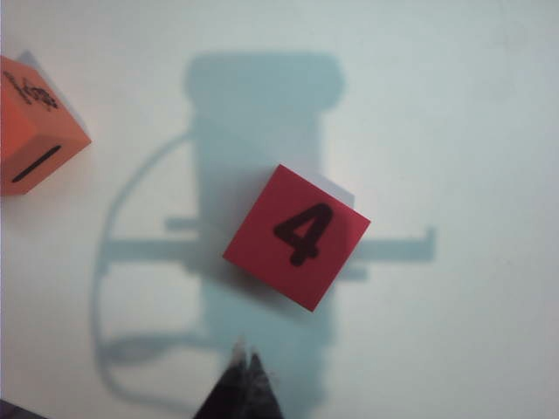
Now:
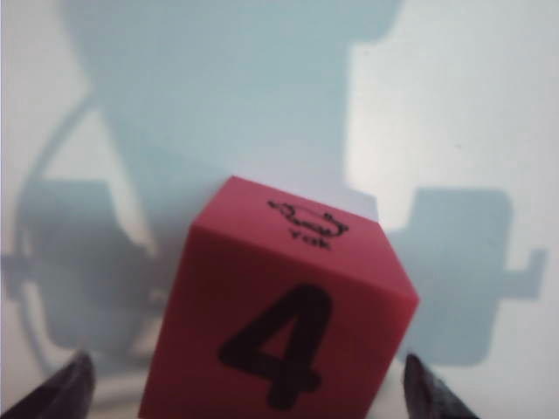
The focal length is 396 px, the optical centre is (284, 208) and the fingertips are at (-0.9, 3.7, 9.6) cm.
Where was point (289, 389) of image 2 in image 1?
[302, 255]
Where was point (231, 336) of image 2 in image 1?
[282, 222]
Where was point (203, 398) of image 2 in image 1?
[258, 253]
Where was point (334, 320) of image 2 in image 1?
[331, 223]
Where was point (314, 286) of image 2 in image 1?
[326, 205]
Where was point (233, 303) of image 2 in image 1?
[287, 205]
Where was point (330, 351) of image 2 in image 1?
[326, 238]
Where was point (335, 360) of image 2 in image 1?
[327, 244]
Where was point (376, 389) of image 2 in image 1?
[341, 265]
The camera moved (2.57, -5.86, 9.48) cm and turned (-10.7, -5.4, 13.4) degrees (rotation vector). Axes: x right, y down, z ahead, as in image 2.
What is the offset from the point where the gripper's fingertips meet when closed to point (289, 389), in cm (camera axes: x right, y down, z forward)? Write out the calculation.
In image 1: (302, 255)
Lens distortion: small
Without the rotation = (302, 255) rotated by (10.7, 5.4, -13.4) degrees = (341, 172)
Disparity in y = 172 - 389 = -217 px
Pixels from centre = 172 - 208 = -36 px
Depth = (focal length * move down - pixels from centre * move ahead) / disparity = (396 * (-5.86) - (-36) * 9.48) / (-217) = (-2320.56 - (-341.28)) / (-217) = -1979.28 / (-217) = 9.1 cm
Right of the camera = (x - centre x) * depth / focal length = (289 - 284) * 9.1 / 396 = 0.1 cm
Down from the camera = (y - centre y) * depth / focal length = (389 - 208) * 9.1 / 396 = 4.2 cm
From the fingertips = (right, down, depth) - fingertips = (0.1, 4.2, 9.1) - (-0.9, 3.7, 9.6) = (1.0, 0.5, -0.5) cm
Between the fingers? yes
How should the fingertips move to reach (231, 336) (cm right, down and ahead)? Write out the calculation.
In image 1: (282, 222)
Lens distortion: small
Without the rotation = (282, 222) rotated by (10.7, 5.4, -13.4) degrees = (314, 144)
Disparity in y = 144 - 336 = -192 px
Pixels from centre = 144 - 208 = -64 px
Depth = (focal length * move down - pixels from centre * move ahead) / disparity = (396 * (-5.86) - (-64) * 9.48) / (-192) = (-2320.56 - (-606.72)) / (-192) = -1713.84 / (-192) = 8.9 cm
Right of the camera = (x - centre x) * depth / focal length = (231 - 284) * 8.9 / 396 = -1.2 cm
Down from the camera = (y - centre y) * depth / focal length = (336 - 208) * 8.9 / 396 = 2.9 cm
From the fingertips = (right, down, depth) - fingertips = (-1.2, 2.9, 8.9) - (-0.9, 3.7, 9.6) = (-0.3, -0.8, -0.7) cm
Between the fingers? maybe
